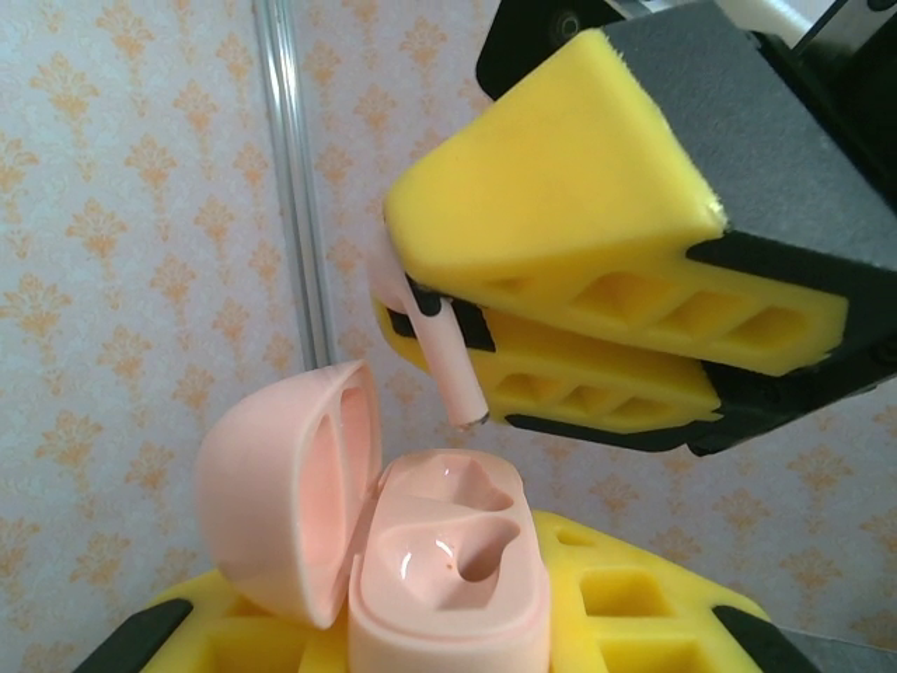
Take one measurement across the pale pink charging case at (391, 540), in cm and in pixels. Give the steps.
Physical size ≈ 4.0 cm
Edge pixels: (219, 423), (549, 648)
Size in the image = √((549 - 219)² + (648 - 423)²) = 399 px
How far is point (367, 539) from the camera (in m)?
0.067
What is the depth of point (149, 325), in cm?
56.6
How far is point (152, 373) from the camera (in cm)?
57.1
